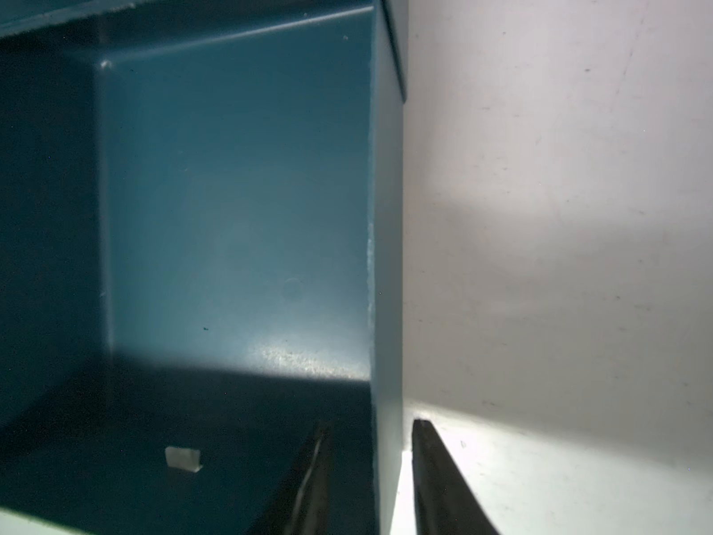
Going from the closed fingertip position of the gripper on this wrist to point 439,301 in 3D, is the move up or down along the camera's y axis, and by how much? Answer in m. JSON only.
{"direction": "up", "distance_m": 0.036}

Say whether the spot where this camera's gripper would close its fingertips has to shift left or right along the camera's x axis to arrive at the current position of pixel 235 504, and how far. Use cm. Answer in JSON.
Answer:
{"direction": "left", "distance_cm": 4.8}

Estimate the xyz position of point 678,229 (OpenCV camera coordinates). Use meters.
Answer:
(0.122, -0.013, 0.110)

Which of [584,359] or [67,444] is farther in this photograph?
[67,444]

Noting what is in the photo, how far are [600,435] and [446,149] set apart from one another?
0.13m

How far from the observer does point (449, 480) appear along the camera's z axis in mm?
68

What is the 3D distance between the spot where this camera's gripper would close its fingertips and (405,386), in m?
0.05

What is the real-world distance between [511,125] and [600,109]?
3.3 cm

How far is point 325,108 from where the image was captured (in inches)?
5.27

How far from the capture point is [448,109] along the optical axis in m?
0.13

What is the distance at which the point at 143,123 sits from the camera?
0.16 metres

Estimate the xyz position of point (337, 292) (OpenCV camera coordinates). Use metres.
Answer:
(-0.008, 0.011, 0.138)

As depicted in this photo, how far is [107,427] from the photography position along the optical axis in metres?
0.15

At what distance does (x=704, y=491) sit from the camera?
11.0 cm

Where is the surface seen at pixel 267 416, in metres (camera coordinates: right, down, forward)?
(-0.043, 0.067, 0.147)

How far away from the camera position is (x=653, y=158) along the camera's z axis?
0.366 ft

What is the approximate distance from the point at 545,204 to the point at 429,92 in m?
0.07

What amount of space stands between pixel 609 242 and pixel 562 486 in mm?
96

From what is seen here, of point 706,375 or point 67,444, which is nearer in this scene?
point 706,375

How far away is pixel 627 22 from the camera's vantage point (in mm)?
113

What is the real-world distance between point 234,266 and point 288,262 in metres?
0.03

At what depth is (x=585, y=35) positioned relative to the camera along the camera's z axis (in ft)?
0.38

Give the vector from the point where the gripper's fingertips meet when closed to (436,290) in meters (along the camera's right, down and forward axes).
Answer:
(0.033, -0.041, 0.039)

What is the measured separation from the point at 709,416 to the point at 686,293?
0.143 ft

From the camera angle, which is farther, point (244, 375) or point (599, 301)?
point (244, 375)
